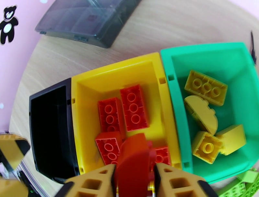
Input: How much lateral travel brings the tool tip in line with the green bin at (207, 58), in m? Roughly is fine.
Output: 0.09 m right to line up with the green bin at (207, 58).
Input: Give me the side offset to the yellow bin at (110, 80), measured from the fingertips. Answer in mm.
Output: Estimate: 33 mm left.
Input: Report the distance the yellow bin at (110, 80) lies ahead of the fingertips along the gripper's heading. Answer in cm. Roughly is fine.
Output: Roughly 12 cm.
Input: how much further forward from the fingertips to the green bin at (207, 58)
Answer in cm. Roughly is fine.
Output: Approx. 10 cm.
